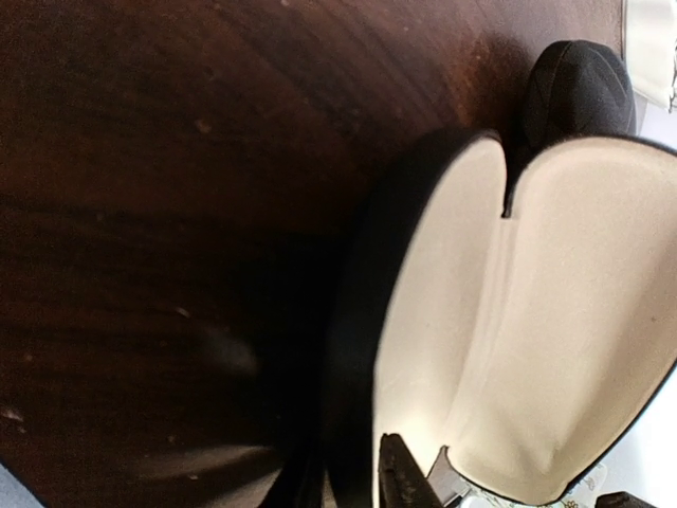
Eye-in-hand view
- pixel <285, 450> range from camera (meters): 0.087
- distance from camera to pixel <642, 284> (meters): 0.066
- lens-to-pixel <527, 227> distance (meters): 0.080
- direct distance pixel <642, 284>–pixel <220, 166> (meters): 0.094
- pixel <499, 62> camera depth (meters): 0.082
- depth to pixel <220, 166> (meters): 0.048
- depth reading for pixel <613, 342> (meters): 0.076
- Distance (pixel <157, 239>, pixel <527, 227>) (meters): 0.079
